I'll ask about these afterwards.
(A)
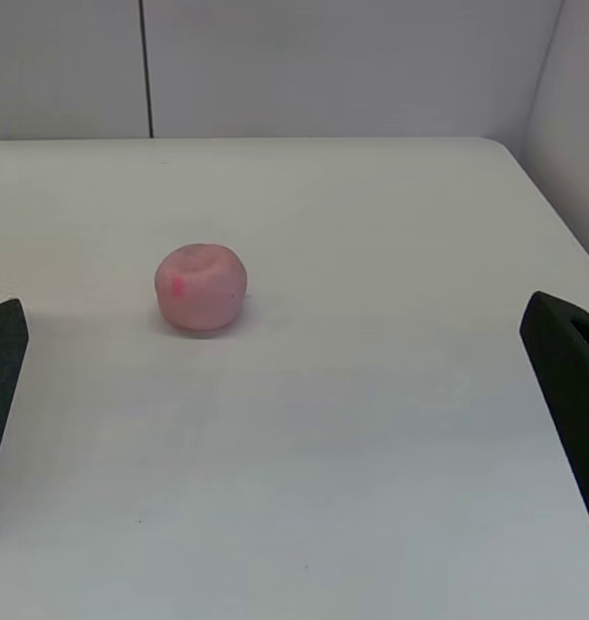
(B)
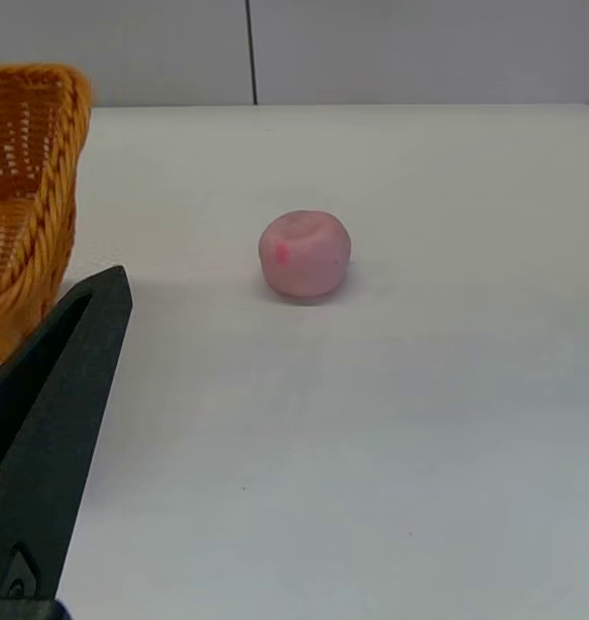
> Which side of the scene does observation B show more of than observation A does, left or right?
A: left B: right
A
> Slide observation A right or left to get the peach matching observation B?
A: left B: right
B
